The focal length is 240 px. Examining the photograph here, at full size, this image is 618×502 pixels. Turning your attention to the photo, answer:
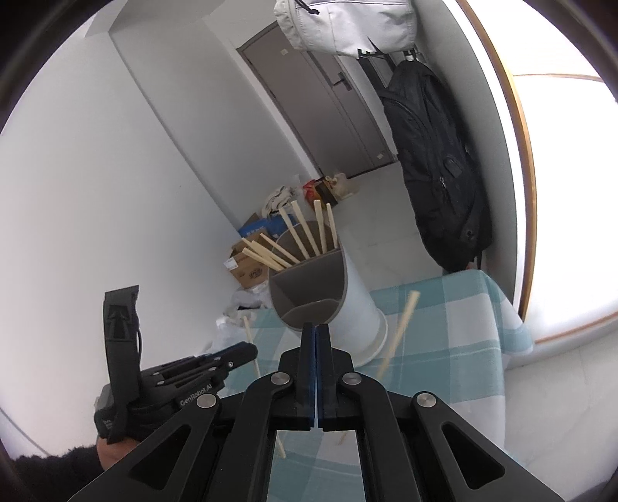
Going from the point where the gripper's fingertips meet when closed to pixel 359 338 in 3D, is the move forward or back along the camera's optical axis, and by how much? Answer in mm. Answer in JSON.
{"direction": "forward", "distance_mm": 148}

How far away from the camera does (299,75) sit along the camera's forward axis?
184.7cm

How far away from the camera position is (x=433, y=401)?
0.201ft

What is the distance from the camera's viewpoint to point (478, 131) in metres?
0.260

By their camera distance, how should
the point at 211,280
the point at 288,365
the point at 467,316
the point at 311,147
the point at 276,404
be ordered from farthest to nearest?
1. the point at 311,147
2. the point at 211,280
3. the point at 467,316
4. the point at 288,365
5. the point at 276,404

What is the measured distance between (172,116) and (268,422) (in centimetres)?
179.0

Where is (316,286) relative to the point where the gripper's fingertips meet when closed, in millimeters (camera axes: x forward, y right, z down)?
(176, -1, -13)

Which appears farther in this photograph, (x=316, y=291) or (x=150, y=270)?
(x=150, y=270)

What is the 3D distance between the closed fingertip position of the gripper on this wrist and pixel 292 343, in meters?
0.294

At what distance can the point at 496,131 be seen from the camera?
0.631 ft

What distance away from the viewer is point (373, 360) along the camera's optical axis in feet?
0.983

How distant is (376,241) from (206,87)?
1.863m

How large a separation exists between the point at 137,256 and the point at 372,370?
44.46 inches

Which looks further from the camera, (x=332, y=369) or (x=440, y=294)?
(x=440, y=294)

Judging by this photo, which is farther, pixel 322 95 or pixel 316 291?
pixel 322 95

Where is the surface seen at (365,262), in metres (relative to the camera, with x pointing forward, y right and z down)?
(1.223, 0.256, -0.031)

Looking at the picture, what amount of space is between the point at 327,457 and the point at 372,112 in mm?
2540

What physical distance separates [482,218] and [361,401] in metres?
0.469

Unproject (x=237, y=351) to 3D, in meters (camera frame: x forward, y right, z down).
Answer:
(0.225, -0.081, 0.086)

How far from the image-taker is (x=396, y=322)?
12.95 inches

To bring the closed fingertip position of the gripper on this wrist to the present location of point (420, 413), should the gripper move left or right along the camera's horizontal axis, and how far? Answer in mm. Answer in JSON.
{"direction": "right", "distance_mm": 31}

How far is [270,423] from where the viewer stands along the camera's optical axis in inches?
2.59

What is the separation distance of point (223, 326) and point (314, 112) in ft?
7.298

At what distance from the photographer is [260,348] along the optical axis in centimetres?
43.7

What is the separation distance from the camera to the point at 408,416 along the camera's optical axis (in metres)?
0.061

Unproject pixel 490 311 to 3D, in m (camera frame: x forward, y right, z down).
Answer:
(0.248, 0.230, 0.056)

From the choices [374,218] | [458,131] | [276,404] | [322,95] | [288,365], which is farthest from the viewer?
[322,95]
